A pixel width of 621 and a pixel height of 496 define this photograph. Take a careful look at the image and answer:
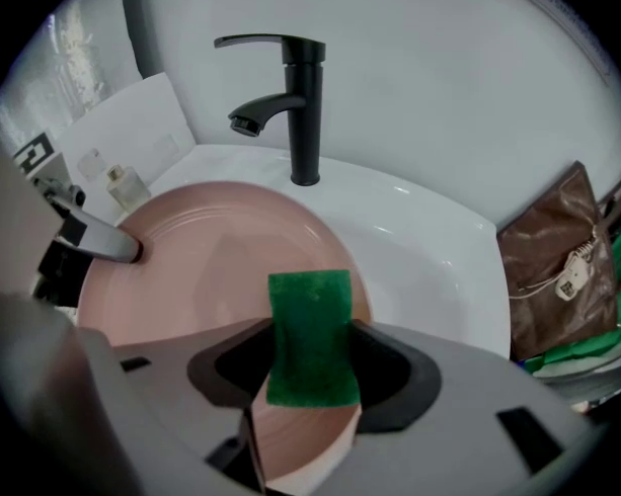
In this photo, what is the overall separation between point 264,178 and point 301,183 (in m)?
0.068

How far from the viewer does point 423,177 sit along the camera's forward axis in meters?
0.207

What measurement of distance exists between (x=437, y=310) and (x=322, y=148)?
0.304 metres

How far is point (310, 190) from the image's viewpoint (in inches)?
8.43

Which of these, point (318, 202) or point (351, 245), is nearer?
point (351, 245)

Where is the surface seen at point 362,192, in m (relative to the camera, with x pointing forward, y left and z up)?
(0.208, -0.075, 0.080)

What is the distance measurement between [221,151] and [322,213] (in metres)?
0.294

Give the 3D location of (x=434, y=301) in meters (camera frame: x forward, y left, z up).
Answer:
(0.141, -0.140, -0.061)

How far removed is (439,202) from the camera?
0.647ft

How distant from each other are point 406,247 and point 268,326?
0.569 feet

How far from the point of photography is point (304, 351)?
88 mm

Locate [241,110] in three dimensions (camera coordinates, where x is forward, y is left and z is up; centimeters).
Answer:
(8.2, 5.0, 9.9)

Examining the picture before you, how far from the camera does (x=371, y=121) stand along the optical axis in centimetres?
18.3

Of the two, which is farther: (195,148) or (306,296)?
(195,148)

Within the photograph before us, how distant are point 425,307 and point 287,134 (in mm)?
355

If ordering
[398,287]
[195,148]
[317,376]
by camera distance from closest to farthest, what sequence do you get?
[317,376], [398,287], [195,148]

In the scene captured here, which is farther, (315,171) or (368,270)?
(315,171)

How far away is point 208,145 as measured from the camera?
31.0 cm

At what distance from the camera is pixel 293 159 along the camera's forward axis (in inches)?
7.38

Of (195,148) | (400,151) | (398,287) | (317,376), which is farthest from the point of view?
(195,148)

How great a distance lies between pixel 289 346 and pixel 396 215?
19.8 centimetres

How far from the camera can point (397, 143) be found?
19.0 cm

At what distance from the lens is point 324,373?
8.4cm
